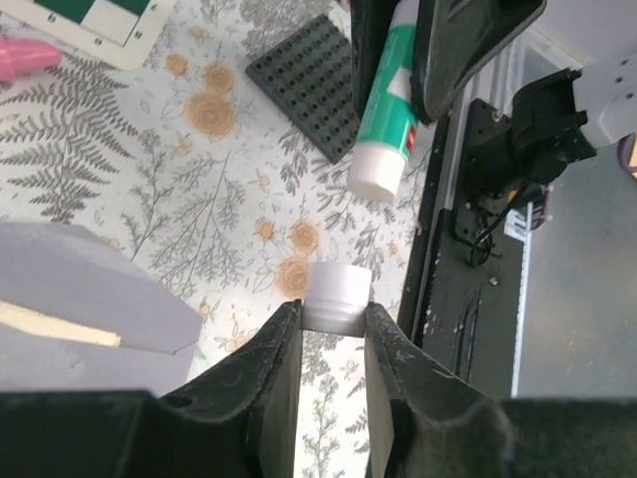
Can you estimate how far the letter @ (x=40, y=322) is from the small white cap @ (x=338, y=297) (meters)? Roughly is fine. 0.29 m
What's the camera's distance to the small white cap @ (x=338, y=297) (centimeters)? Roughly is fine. 13 cm
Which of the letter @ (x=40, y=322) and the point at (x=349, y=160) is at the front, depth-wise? The letter @ (x=40, y=322)
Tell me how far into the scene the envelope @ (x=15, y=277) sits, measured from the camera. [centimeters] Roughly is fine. 34 cm
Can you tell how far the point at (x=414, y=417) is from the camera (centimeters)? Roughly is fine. 6 cm
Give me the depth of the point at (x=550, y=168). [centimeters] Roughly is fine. 46 cm
